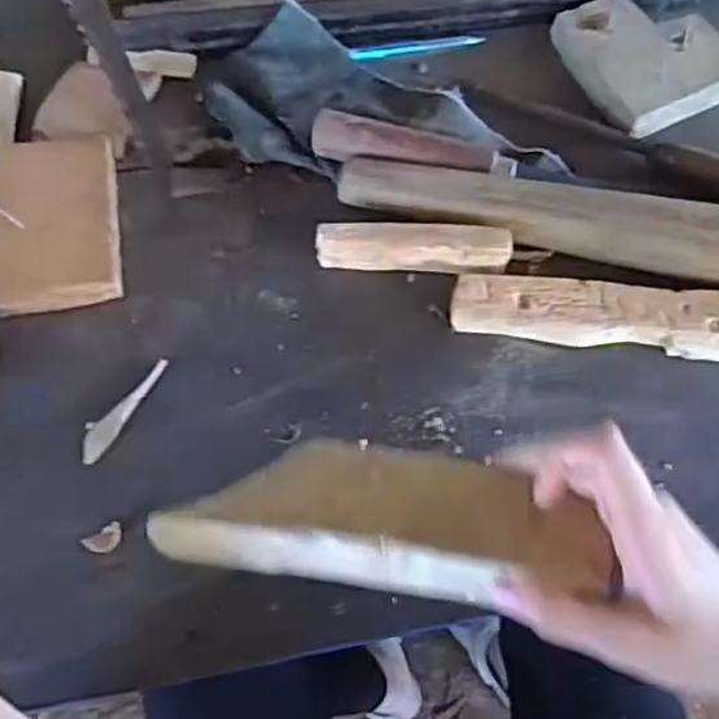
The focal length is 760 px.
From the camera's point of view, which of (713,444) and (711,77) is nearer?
(713,444)

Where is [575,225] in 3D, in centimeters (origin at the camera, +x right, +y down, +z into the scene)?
(13.0, -8.0, 43.8)

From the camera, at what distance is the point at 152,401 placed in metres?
0.437

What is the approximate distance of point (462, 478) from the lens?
0.339 metres

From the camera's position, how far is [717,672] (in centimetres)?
28.2

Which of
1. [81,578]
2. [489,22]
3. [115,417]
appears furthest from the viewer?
[489,22]

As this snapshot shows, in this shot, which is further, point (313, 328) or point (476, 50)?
point (476, 50)

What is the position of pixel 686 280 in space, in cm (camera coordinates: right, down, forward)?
(20.2, -4.9, 44.1)

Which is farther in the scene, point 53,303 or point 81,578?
point 53,303

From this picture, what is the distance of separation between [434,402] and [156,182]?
0.239 m

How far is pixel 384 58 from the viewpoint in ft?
1.841

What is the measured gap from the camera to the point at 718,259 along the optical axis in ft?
1.413

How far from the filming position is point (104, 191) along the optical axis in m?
0.499

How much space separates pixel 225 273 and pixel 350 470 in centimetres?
18.5

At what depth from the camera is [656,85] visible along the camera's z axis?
506 mm

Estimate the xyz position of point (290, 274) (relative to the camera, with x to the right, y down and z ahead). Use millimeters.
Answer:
(-39, -52, 474)

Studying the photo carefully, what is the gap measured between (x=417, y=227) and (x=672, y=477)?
0.210m

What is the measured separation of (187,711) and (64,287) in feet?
1.073

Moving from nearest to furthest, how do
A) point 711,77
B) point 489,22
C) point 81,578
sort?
point 81,578, point 711,77, point 489,22

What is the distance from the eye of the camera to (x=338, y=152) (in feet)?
1.626

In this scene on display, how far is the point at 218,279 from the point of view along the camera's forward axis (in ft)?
1.567

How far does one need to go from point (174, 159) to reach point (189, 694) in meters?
0.388

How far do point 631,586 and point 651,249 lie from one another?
230mm
